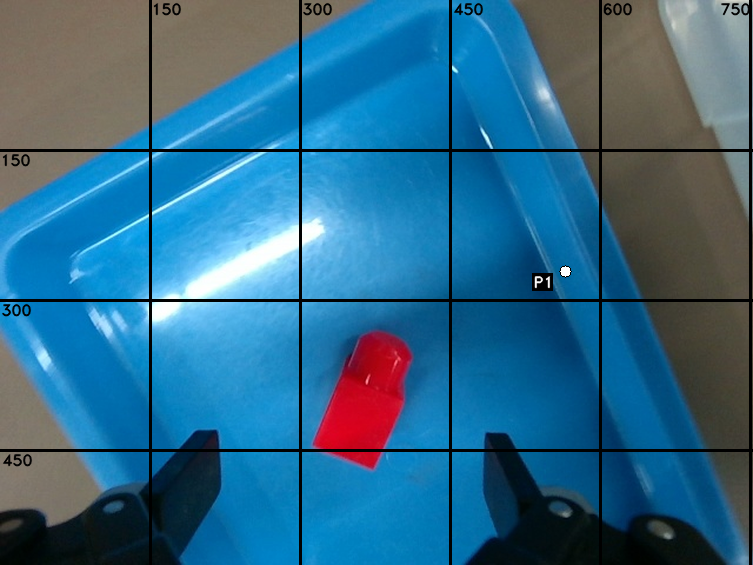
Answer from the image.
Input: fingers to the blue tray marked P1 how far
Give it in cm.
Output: 13.3
